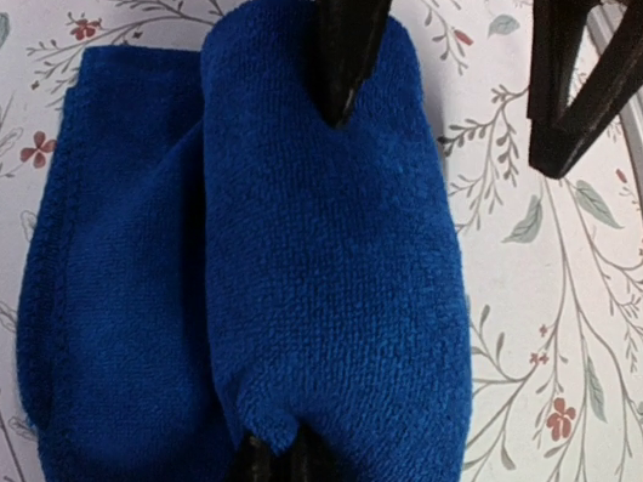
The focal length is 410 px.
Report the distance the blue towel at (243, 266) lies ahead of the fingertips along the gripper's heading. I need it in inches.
about 0.4in
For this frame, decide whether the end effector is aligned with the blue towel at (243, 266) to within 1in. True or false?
false
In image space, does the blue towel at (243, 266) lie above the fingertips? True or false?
true
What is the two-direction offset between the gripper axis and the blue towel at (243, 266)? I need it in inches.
left 0.3in, up 1.8in
